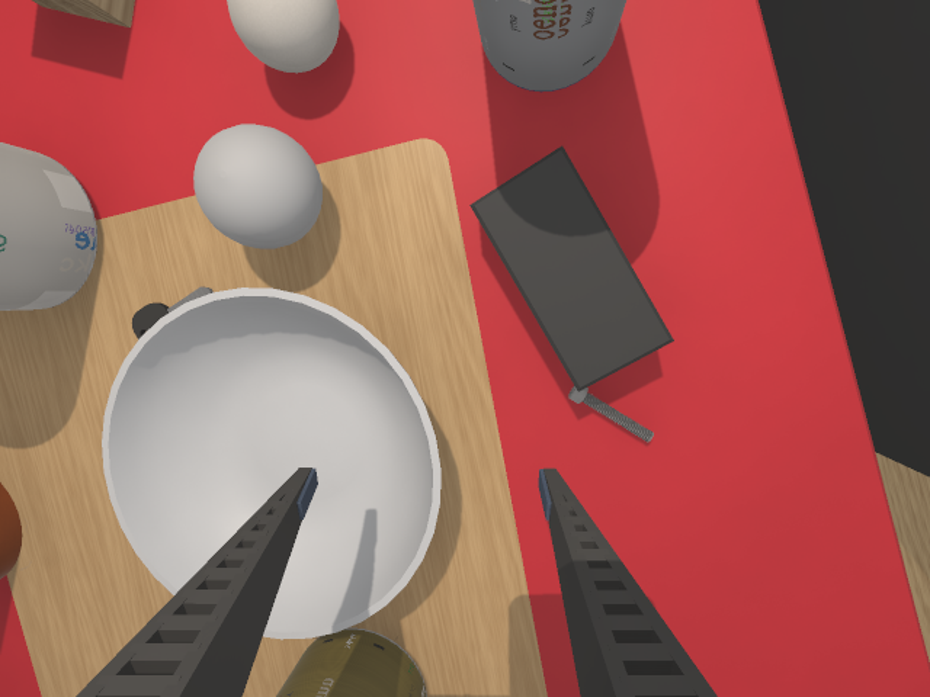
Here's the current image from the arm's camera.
which way to nudge the arm for the bowl at column 250, row 429, left or right -> Left!
I need to know whether the block at column 571, row 270 is less than 40 mm from the hand's fingertips. (Y/N) -> N
Fingertips to the ball at column 257, row 186: how far? Answer in mm. -> Roughly 116 mm.
